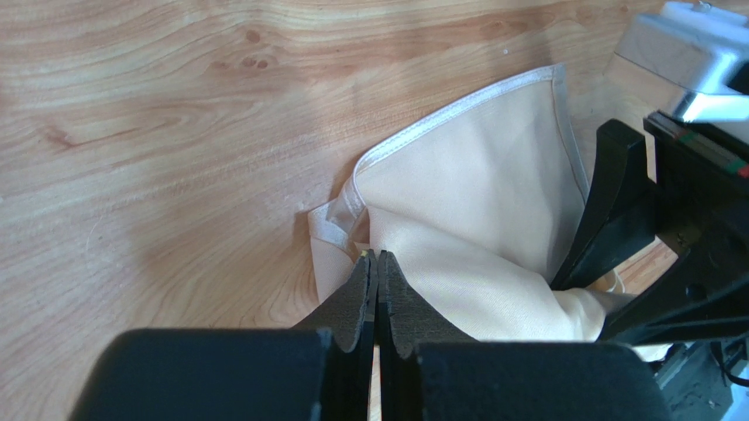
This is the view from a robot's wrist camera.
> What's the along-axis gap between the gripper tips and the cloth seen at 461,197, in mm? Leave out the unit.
61
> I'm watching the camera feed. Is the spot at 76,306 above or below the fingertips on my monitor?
Below
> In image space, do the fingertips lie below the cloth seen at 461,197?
Yes
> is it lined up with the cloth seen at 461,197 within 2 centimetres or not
No
